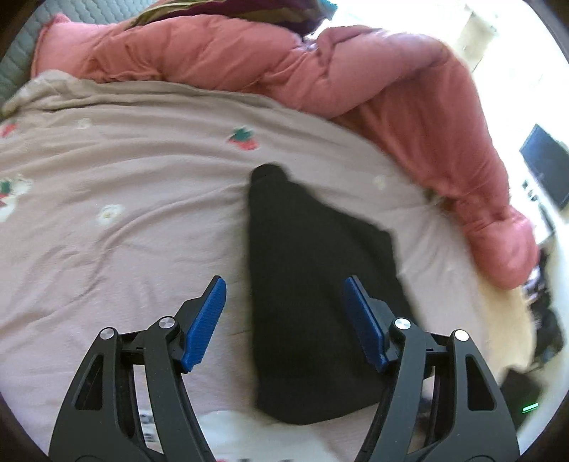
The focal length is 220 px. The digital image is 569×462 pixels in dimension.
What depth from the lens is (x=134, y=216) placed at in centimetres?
19.8

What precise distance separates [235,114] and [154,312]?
0.363 m

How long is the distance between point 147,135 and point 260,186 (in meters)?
0.207

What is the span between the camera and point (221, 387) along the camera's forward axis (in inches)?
5.27

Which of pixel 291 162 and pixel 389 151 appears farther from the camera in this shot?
pixel 389 151

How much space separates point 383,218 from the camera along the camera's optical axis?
0.363 m

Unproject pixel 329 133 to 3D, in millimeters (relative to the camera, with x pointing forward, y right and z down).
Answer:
(435, 98, -201)

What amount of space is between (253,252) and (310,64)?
405mm

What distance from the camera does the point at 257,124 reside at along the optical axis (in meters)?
0.384

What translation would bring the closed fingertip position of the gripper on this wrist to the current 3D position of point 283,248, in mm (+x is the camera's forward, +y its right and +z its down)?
(52, 0, -16)

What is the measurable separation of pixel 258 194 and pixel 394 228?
10.42 inches

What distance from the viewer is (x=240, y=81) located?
376 millimetres

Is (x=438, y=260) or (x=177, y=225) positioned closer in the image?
(x=177, y=225)

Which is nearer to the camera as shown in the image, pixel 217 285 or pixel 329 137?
pixel 217 285

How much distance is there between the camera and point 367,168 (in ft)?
1.447

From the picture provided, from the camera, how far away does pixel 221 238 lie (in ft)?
0.751

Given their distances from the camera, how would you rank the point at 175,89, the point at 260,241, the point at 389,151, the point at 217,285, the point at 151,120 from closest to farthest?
the point at 217,285 < the point at 260,241 < the point at 151,120 < the point at 175,89 < the point at 389,151

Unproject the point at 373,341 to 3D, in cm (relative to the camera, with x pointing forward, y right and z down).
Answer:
(7.0, 3.4, 4.4)

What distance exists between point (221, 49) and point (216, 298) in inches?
17.69

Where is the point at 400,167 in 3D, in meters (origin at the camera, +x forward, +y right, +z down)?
(0.501, 0.305, -0.156)

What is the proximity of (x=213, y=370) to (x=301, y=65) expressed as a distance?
502 millimetres

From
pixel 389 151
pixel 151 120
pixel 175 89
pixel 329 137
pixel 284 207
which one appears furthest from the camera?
pixel 389 151

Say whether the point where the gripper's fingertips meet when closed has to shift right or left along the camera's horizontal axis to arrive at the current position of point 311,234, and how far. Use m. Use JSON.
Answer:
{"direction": "right", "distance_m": 0.025}

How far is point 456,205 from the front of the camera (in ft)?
1.535

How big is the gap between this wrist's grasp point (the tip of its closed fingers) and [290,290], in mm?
33

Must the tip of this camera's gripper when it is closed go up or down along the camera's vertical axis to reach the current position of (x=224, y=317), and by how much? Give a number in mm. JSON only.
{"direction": "down", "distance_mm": 46}

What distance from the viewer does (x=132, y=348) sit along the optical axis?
0.194ft
